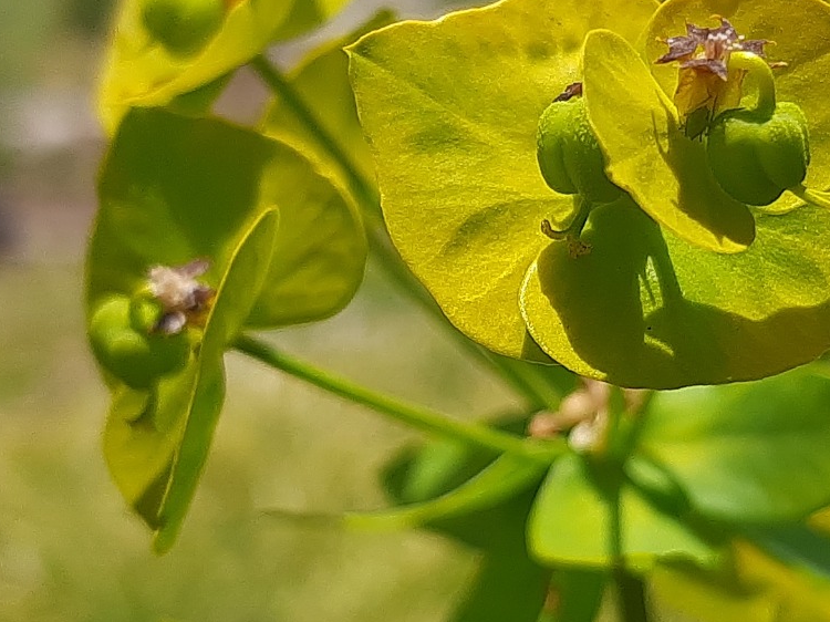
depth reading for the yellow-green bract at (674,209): 58 millimeters
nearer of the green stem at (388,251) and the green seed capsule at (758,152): the green seed capsule
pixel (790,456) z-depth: 75 millimeters
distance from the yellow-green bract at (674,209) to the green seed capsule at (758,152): 3 millimeters
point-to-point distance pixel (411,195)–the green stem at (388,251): 29 millimeters
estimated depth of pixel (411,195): 61 millimeters
